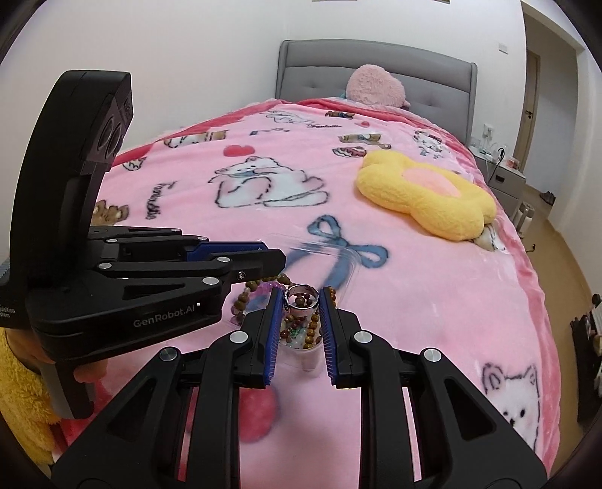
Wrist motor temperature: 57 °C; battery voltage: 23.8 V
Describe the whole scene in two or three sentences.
A black gripper with blue-edged jaws reaches over a bed in a white-walled room, with a clear container and some beads in front of it. The bed has a pink blanket with cartoon animals and bows, a grey headboard and a couple of soft cushions. Another black gripper device is held at the left, and a doorway can be seen at the back right.

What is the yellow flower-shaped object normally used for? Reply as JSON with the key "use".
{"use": "resting or leaning on as a cushion"}

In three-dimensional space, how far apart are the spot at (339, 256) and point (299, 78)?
about 1.811 meters

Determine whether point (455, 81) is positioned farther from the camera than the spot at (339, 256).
yes

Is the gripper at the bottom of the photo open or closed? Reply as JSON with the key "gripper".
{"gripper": "open"}

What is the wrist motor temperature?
The wrist motor temperature is 57 °C.

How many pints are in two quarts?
Four pints

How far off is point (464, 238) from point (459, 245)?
about 0.021 meters

